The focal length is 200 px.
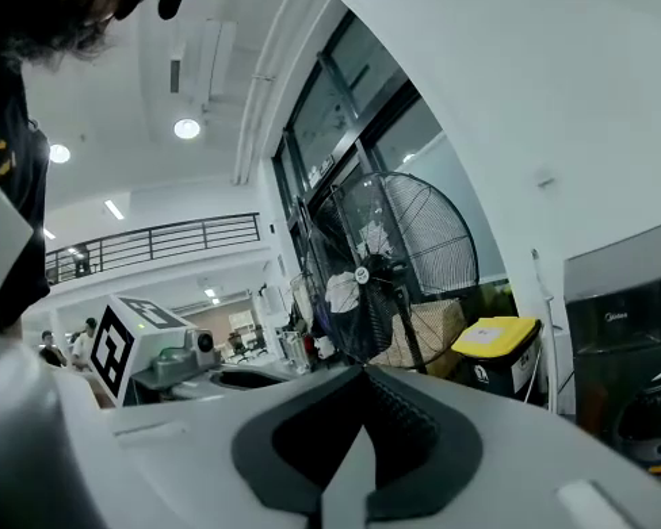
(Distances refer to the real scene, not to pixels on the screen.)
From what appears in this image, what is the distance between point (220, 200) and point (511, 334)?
5623 mm

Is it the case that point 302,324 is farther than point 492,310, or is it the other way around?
point 302,324

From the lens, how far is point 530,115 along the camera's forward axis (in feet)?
1.88

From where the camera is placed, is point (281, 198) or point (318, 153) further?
point (281, 198)

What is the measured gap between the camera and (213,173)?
4.72 m

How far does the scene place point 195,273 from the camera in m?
4.02

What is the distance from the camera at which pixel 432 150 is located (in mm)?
1406

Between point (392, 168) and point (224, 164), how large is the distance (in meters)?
4.53

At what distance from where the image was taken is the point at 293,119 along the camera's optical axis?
347.5 centimetres

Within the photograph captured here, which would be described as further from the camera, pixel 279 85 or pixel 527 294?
pixel 279 85

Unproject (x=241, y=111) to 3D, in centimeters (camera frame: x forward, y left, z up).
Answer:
(358.8, 193.7, 312.4)

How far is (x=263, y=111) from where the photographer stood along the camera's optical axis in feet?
11.08

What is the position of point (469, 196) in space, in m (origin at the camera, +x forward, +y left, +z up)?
(1.246, -1.007, 0.512)

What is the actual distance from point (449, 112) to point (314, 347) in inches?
122.74

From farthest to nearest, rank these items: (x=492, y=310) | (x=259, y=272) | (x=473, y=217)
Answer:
(x=259, y=272), (x=492, y=310), (x=473, y=217)

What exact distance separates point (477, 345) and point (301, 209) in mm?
3041

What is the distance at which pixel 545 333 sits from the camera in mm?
618

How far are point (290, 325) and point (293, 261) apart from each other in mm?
1180

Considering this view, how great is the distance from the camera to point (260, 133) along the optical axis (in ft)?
12.63

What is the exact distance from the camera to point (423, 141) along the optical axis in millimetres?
1507

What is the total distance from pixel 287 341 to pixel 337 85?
3798 millimetres

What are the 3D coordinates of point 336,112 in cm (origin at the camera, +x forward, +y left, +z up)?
(240.0, -1.9, 204.2)

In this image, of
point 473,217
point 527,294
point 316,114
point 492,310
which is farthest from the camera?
point 316,114
